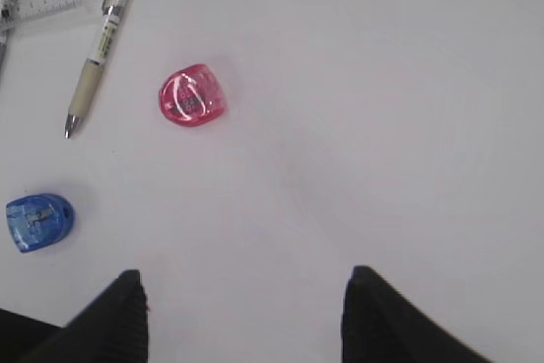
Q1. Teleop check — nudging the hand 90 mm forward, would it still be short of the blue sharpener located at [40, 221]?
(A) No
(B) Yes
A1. B

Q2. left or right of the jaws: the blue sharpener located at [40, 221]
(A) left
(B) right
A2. A

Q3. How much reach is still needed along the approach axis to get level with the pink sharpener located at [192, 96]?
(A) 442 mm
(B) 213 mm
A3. B

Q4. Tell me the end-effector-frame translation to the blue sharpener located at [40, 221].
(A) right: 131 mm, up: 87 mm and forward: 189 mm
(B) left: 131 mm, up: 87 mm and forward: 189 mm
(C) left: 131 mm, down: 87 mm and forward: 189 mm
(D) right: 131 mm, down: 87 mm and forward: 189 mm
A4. C

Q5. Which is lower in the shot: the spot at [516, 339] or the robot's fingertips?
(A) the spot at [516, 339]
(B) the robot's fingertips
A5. A

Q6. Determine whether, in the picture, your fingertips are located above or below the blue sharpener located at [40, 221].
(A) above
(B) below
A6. B

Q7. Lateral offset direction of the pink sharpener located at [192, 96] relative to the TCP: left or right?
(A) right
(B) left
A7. B

